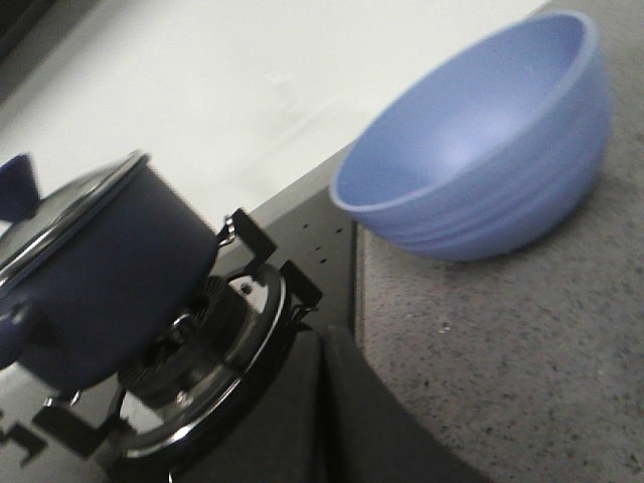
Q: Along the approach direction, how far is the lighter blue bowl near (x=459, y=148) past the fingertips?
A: Something like 22.8 centimeters.
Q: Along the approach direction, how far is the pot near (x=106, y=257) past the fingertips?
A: Something like 16.9 centimeters.
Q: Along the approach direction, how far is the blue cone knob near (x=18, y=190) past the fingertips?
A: Something like 21.2 centimeters.
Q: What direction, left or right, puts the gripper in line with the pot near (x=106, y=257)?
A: Going by the photo, left.
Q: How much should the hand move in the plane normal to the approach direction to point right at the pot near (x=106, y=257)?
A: The gripper should go 12.7 centimeters to the left and 4.5 centimeters down.
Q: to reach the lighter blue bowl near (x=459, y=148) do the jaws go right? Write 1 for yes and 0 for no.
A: 1
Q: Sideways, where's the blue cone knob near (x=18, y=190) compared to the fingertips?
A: Looks like 19.5 centimeters to the left.
